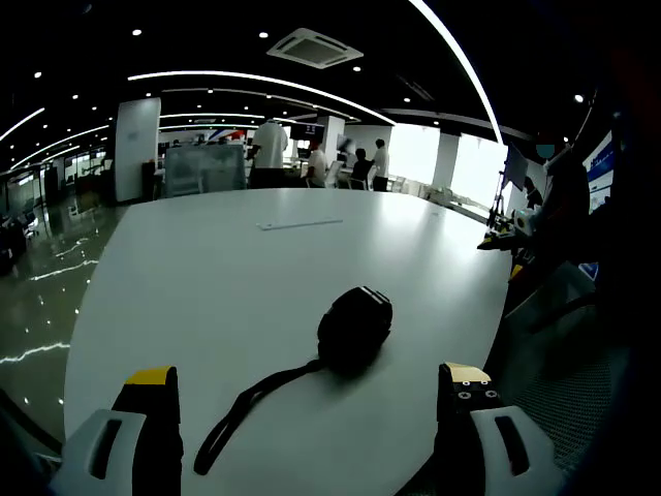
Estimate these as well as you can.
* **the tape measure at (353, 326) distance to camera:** 214 millimetres
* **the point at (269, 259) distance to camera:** 430 millimetres
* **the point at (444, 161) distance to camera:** 4629 millimetres
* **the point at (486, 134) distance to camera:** 3557 millimetres
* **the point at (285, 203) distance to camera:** 860 millimetres
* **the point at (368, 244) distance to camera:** 577 millimetres
